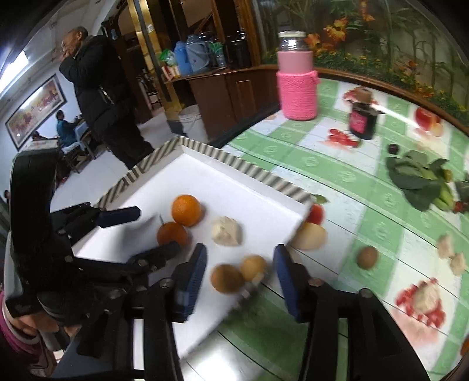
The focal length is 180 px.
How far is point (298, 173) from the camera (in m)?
0.232
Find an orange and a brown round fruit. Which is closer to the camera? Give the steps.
Orange: at (186, 210), depth ≈ 18.0 cm
Brown round fruit: at (227, 279), depth ≈ 13.6 cm
Comparison: 13.6 < 18.0
Closer: brown round fruit
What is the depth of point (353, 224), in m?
0.168
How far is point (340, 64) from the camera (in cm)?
71.1
